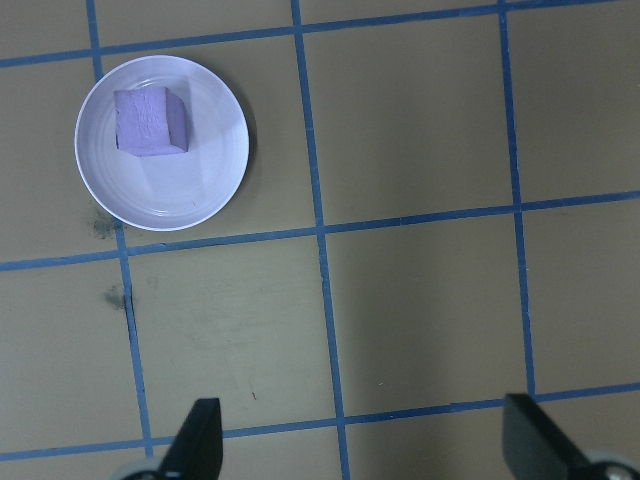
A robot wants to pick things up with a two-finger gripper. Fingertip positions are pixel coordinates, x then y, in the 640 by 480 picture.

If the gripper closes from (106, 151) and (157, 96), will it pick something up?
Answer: No

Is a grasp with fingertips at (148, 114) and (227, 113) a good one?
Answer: No

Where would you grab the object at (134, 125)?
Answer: [[134, 87], [173, 159]]

